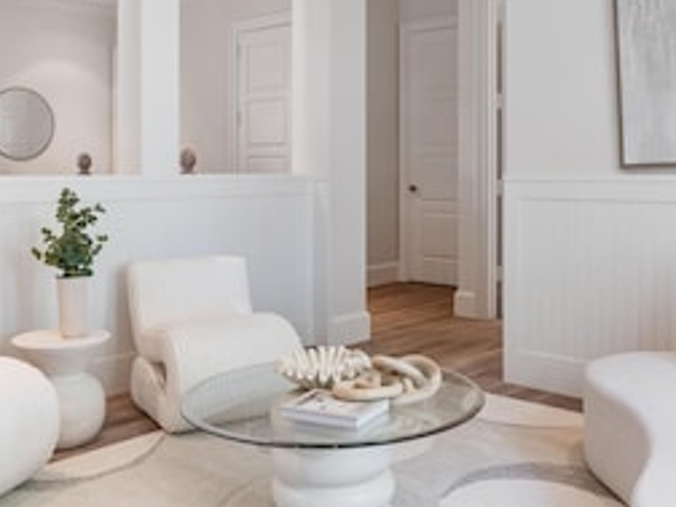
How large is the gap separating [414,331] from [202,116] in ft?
12.1

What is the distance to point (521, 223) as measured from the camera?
3930mm

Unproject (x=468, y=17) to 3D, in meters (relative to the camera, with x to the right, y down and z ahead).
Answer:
(0.95, -1.73, 5.64)

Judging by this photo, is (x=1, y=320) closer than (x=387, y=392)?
No

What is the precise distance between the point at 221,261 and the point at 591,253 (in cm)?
174

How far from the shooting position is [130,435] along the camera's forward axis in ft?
10.7

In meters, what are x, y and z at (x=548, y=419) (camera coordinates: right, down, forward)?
(0.88, 0.68, 3.39)

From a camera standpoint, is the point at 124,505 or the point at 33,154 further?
the point at 33,154

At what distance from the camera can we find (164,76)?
3907 mm

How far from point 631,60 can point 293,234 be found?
2114 mm

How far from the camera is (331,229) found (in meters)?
4.79

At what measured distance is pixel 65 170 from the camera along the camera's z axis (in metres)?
8.12

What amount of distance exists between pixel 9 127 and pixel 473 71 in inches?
180

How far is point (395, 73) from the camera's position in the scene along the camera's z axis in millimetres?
7068

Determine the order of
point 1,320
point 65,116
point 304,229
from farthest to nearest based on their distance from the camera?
1. point 65,116
2. point 304,229
3. point 1,320

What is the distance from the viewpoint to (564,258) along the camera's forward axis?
3.78m

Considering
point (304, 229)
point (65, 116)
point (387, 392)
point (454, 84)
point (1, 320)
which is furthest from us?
point (65, 116)

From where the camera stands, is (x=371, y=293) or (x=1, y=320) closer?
(x=1, y=320)

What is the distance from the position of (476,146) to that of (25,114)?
4.55 meters

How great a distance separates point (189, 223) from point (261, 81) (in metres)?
3.49

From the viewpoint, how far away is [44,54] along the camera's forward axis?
7.90 meters

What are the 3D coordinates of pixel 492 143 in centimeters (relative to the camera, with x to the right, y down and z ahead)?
(111, -80, 565)

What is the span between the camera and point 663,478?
1852 mm
